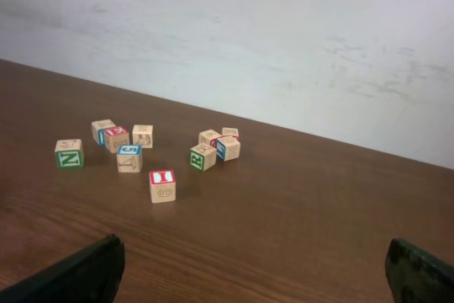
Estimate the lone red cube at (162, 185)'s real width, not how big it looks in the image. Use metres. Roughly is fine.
0.03 metres.
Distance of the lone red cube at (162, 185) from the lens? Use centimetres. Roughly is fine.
34 centimetres.
